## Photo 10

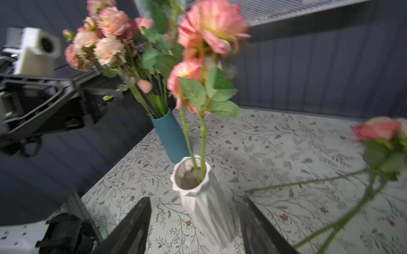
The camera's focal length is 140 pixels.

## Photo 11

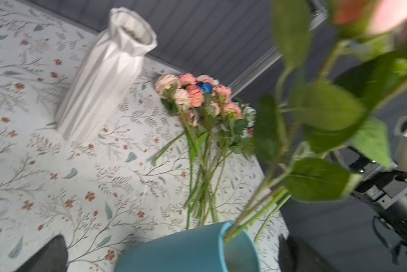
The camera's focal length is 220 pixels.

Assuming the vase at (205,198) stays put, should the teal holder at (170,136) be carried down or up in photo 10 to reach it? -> down
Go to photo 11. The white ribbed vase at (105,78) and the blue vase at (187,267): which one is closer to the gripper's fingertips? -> blue vase
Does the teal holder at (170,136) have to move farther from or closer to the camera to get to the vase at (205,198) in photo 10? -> closer
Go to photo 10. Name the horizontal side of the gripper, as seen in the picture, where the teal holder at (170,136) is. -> left
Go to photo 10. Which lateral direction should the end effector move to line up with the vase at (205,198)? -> right
